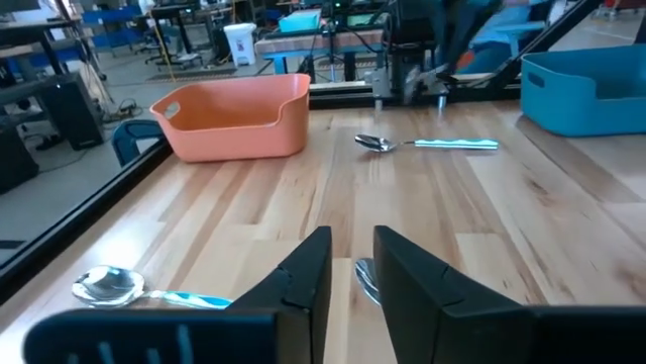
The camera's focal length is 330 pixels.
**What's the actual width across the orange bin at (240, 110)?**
The orange bin at (240, 110): about 18.7 cm.

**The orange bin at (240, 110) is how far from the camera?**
I'd say 52.8 cm.

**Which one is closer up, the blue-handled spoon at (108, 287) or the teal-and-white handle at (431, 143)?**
It looks like the blue-handled spoon is nearer.

